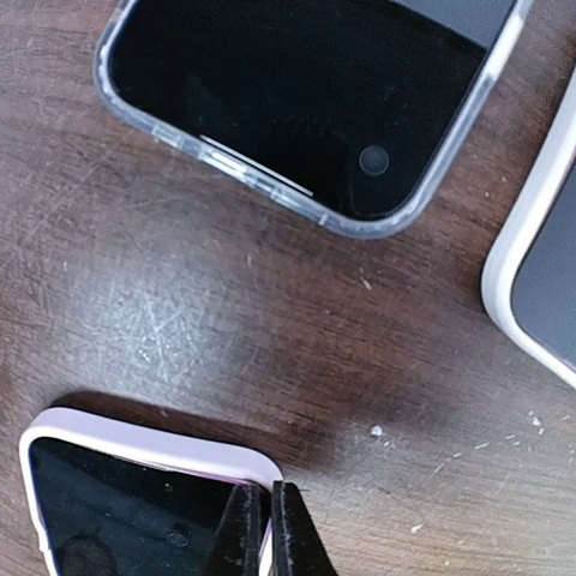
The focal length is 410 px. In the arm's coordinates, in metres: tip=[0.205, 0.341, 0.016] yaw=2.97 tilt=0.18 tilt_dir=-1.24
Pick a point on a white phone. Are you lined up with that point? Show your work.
White phone: pixel (127, 498)
Spot straight below the gripper: (274, 479)
Gap right in the image ≈ -0.037 m
Gap up in the image ≈ -0.001 m
Image right, in the arm's axes = (cos(yaw), sin(yaw)) = (cos(2.97), sin(2.97)) = (-0.985, 0.171)
Image up, in the arm's axes = (-sin(yaw), cos(yaw)) = (-0.171, -0.985)
Move = gap right * image right + gap up * image up = -0.037 * (-0.985, 0.171) + (-0.001) * (-0.171, -0.985) = (0.037, -0.005) m
Target = tip + move = (0.205, 0.341) + (0.037, -0.005) = (0.242, 0.336) m
Distance to move = sqrt(0.037^2 + (-0.005)^2) = 0.037 m
Lined up (within 0.02 m)? 0.037 >= 0.02, so no
